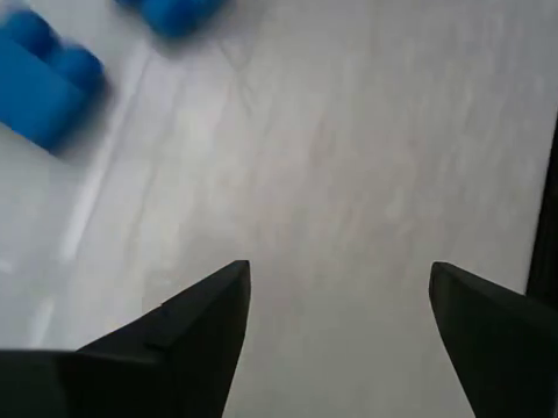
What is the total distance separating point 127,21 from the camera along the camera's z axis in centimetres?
23.1

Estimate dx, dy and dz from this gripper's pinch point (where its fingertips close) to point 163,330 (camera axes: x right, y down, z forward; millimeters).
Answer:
(-35, 1, -43)

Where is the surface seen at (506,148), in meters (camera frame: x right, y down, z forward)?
(0.171, -0.046, 0.275)

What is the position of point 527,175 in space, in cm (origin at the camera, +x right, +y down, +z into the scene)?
(18.8, -2.5, 27.6)

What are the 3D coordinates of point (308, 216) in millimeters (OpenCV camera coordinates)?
(19, 5, 235)

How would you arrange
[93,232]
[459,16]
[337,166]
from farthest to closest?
[459,16] → [337,166] → [93,232]

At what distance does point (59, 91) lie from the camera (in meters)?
0.187

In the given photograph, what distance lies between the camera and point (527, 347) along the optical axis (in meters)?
0.061

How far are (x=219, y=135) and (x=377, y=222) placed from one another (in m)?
0.115

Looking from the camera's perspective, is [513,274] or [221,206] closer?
[221,206]

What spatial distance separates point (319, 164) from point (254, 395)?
145mm

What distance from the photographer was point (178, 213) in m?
0.220

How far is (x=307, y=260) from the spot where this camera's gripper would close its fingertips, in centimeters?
12.4

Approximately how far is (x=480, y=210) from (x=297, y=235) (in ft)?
0.453

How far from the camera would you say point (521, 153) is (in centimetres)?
27.7

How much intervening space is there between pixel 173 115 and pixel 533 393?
0.216m

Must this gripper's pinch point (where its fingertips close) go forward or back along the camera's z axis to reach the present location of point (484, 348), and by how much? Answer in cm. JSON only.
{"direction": "back", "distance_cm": 3.5}

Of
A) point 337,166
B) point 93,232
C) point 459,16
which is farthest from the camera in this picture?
point 459,16

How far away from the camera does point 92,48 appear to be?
22.4 centimetres

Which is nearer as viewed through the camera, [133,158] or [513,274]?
[133,158]

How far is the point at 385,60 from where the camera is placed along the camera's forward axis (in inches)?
10.29

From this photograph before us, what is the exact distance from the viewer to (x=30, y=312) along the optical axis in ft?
0.650

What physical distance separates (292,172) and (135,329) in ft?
0.585

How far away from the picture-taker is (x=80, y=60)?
0.197 m

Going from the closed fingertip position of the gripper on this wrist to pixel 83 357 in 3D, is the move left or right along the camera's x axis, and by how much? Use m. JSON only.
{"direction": "left", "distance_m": 0.035}

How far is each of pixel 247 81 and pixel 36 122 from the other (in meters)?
0.118
